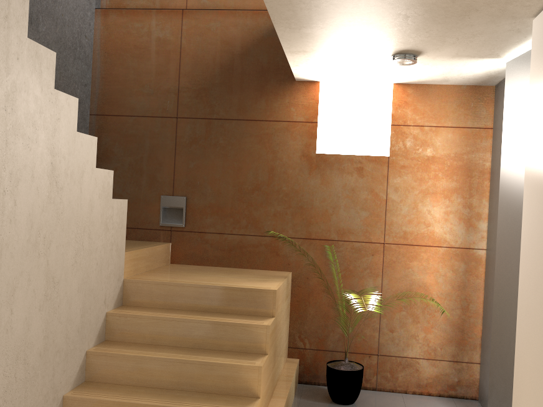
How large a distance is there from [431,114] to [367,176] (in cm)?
72

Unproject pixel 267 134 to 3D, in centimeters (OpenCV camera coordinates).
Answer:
(-3, -58, 465)

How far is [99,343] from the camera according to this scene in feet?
11.3

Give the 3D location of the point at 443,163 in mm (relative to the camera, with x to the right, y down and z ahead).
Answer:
(1393, -320, 4448)

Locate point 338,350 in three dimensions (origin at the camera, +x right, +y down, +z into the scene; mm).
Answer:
(554, 1212, 4555)

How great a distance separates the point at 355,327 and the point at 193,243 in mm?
1532

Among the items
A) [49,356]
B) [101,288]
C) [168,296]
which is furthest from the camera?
[168,296]

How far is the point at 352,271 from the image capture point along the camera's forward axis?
454 cm

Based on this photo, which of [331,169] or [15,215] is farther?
[331,169]

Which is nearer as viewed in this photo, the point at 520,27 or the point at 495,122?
the point at 520,27

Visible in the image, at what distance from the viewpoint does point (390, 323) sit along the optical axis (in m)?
4.50

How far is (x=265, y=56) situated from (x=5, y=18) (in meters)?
2.57

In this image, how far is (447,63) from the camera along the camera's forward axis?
150 inches

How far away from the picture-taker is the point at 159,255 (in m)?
4.47

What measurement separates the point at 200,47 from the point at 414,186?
215 cm

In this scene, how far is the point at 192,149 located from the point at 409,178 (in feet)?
6.02

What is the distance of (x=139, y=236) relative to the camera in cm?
479

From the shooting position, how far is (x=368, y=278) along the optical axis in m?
4.53

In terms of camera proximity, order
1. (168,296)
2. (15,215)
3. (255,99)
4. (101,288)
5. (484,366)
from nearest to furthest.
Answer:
(15,215)
(101,288)
(168,296)
(484,366)
(255,99)

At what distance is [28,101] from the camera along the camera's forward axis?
2557 millimetres

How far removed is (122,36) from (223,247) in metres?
2.04

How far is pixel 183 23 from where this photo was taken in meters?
4.75

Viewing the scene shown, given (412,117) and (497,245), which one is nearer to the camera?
(497,245)
